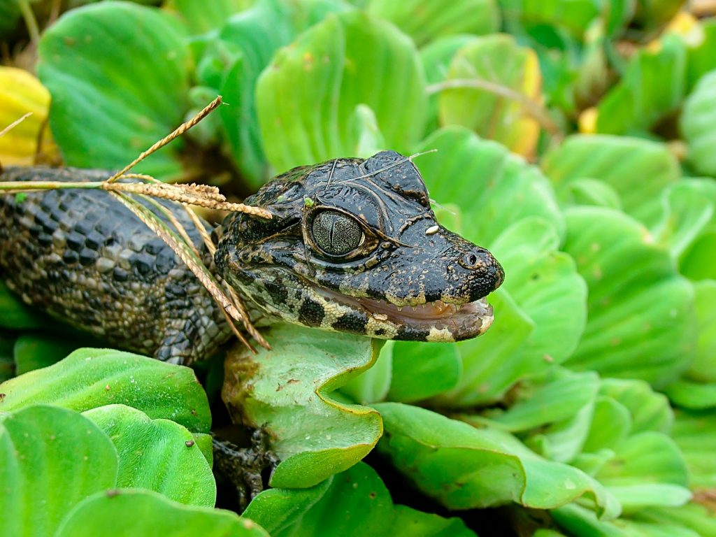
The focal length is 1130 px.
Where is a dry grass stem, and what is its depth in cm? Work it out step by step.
Pixel: (187, 196)
Edges: (101, 183), (269, 212)
Size in pixels = sqrt((269 - 101)**2 + (212 - 183)**2) = 170 px
Actual size ~ 3.0 cm
Depth = focal length * actual size / size in pixels = 1130 * 3.0 / 170 = 19.9 cm
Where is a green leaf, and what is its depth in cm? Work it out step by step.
Pixel: (478, 466)
Edges: (384, 435), (618, 508)
Size in pixels = sqrt((618 - 384)**2 + (508 - 435)**2) = 245 px
Actual size ~ 4.8 cm
Depth = focal length * actual size / size in pixels = 1130 * 4.8 / 245 = 22.1 cm
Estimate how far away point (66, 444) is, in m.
0.179
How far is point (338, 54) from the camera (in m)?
0.286
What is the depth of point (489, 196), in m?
0.293
